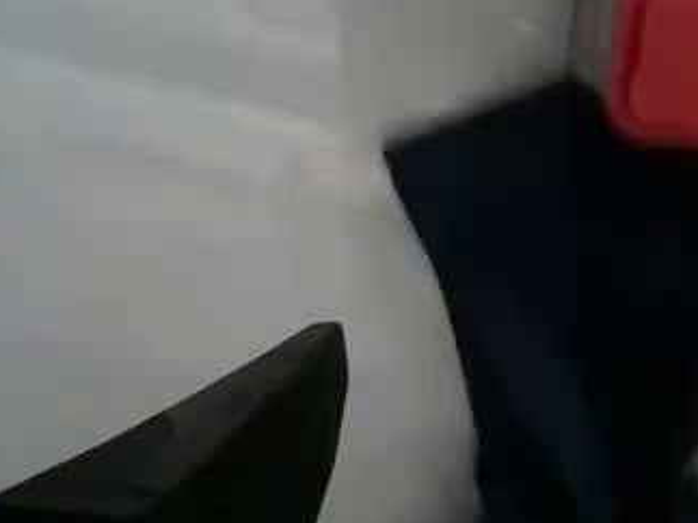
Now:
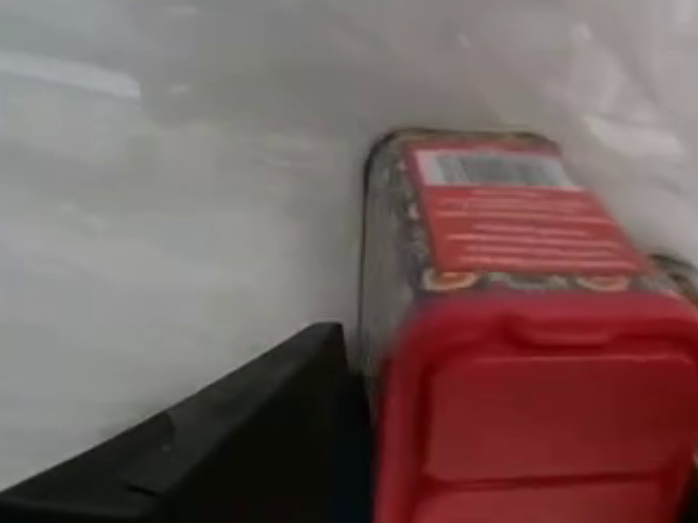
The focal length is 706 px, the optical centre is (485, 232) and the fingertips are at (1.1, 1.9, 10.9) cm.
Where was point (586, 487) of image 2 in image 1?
out of view
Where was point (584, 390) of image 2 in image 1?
out of view
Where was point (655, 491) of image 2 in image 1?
out of view
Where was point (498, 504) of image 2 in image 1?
[695, 0]
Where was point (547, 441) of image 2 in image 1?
out of view
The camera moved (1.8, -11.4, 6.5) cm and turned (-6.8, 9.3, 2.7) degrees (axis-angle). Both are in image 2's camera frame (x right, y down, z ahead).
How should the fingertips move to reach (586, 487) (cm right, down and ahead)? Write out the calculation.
Match in image 1: out of view, so can't triangulate
Estimated depth ≈ 9.9 cm
Right of the camera = (x - centre x) · depth / focal length = (586 - 485) · 9.9 / 706 = 1.4 cm
Down from the camera = (y - centre y) · depth / focal length = (487 - 232) · 9.9 / 706 = 3.6 cm
Offset = (right, down, depth) - fingertips = (1.4, 3.6, 9.9) - (1.1, 1.9, 10.9) = (0.3, 1.7, -1.0) cm
Between the fingers? maybe
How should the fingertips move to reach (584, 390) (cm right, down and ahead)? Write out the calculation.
Match in image 1: out of view, so can't triangulate
Estimated depth ≈ 9.2 cm
Right of the camera = (x - centre x) · depth / focal length = (584 - 485) · 9.2 / 706 = 1.3 cm
Down from the camera = (y - centre y) · depth / focal length = (390 - 232) · 9.2 / 706 = 2.1 cm
Offset = (right, down, depth) - fingertips = (1.3, 2.1, 9.2) - (1.1, 1.9, 10.9) = (0.2, 0.2, -1.7) cm
Between the fingers? yes
